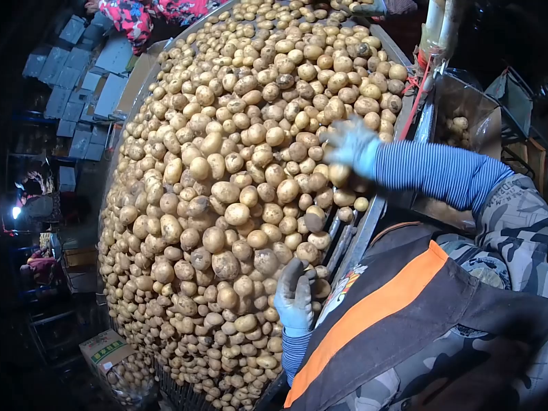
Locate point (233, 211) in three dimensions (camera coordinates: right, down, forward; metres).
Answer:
(-0.076, 0.012, 0.391)

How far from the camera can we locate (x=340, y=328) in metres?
0.18

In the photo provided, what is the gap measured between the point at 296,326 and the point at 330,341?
0.14 meters

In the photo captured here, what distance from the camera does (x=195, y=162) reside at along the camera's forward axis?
40.2 cm

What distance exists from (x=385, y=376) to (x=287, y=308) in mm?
228

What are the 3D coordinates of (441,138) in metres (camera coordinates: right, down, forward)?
(0.532, -0.218, 0.486)

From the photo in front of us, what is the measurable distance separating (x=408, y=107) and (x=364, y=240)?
32.4 centimetres

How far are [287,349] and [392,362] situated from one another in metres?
0.25

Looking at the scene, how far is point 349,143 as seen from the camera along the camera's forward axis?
0.34 meters

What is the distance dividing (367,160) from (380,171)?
3.1 cm

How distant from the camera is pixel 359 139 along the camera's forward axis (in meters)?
0.33

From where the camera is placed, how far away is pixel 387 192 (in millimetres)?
391

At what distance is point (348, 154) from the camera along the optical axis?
1.128ft

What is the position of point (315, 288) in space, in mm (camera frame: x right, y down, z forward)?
(92, 187, 441)

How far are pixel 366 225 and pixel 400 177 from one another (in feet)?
0.41

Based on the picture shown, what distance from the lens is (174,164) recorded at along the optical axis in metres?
0.43

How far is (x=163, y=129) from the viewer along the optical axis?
0.45 metres

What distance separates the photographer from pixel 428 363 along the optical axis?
80mm
